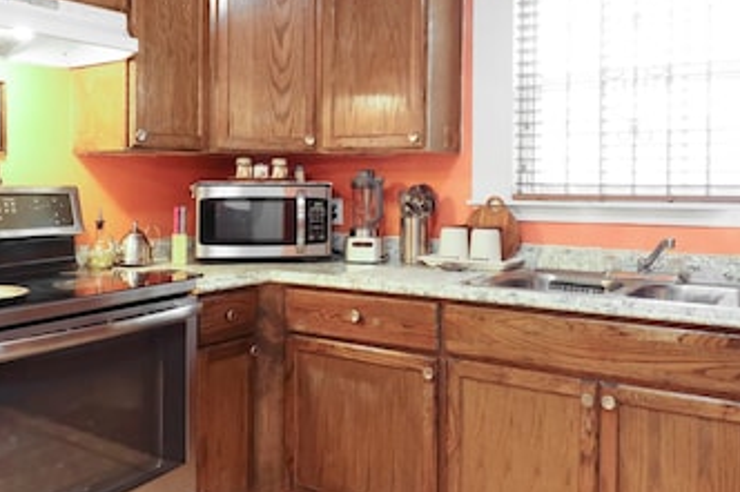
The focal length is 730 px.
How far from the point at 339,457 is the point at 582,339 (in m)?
0.99

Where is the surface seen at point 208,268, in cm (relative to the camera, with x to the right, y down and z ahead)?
(-60, 8, 273)

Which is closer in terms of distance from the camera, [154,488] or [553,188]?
[154,488]

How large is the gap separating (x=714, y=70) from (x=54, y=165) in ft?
7.71

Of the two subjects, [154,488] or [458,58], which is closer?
[154,488]

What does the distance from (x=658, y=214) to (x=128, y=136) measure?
74.3 inches

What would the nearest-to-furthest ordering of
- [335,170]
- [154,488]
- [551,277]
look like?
[154,488] < [551,277] < [335,170]

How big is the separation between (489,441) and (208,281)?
3.37 ft

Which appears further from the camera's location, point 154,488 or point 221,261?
point 221,261

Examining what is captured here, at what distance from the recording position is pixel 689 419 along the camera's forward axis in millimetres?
2018

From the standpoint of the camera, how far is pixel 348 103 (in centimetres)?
289

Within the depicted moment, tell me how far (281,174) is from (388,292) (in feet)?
2.98

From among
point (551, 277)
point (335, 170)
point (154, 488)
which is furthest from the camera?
point (335, 170)

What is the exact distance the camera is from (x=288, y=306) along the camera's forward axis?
2.66 m

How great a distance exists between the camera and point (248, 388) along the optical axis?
2678mm

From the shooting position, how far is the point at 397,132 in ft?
9.12

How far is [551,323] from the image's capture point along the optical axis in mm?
2173

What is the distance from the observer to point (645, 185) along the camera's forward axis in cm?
262

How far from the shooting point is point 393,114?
2.79 metres

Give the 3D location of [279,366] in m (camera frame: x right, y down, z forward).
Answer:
(-0.33, 0.42, 2.68)

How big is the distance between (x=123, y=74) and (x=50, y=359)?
1099 mm

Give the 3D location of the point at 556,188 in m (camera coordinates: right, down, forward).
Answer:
(0.71, -0.23, 2.79)

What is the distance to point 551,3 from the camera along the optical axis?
2.73 m
